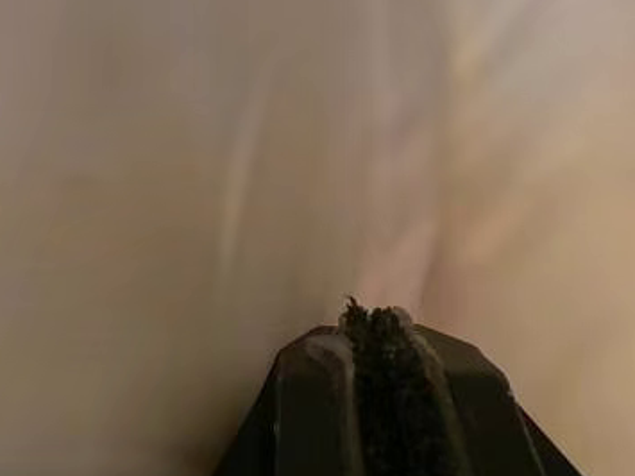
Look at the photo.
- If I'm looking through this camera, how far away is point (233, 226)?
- 0.100 metres.
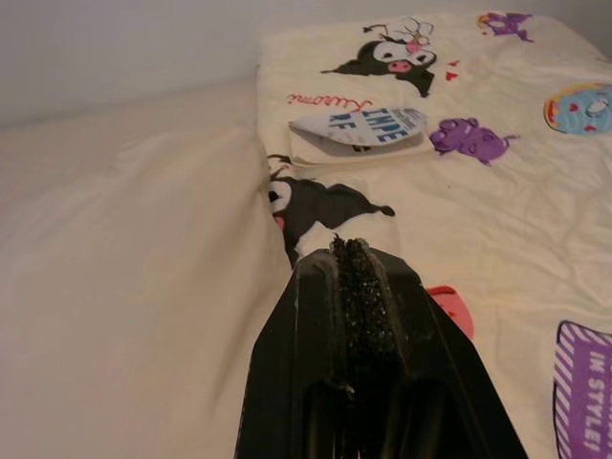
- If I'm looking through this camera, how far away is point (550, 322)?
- 0.346 metres.
